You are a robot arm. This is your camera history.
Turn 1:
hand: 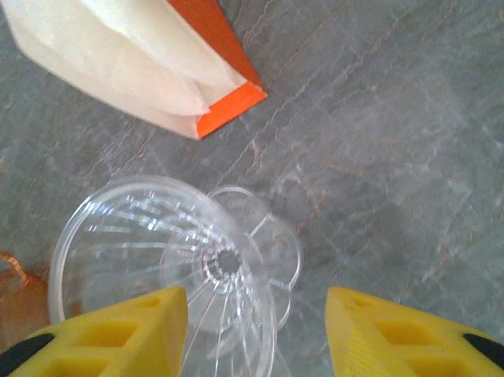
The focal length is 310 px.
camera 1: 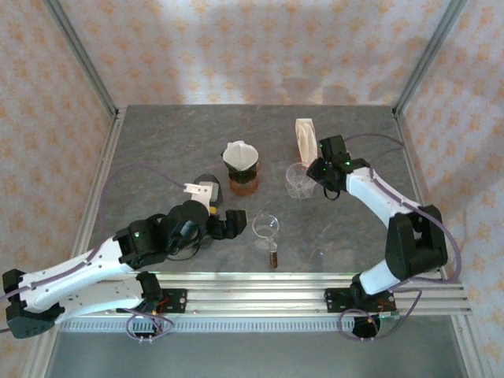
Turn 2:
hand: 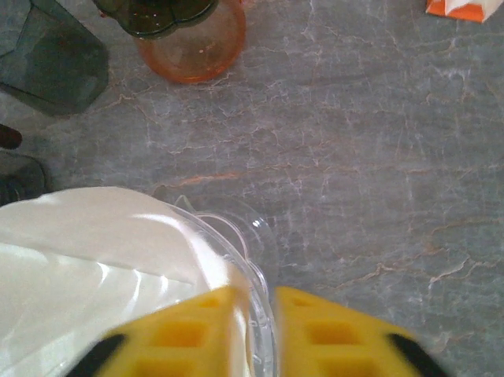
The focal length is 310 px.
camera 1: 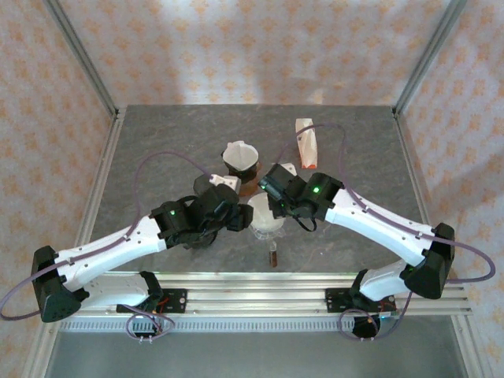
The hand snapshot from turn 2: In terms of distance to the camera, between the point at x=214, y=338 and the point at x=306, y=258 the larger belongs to the point at x=306, y=258.
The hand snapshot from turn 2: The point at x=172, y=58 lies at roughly twenty-nine centimetres from the camera.
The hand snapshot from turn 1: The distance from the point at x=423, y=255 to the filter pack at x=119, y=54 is eighteen centimetres.
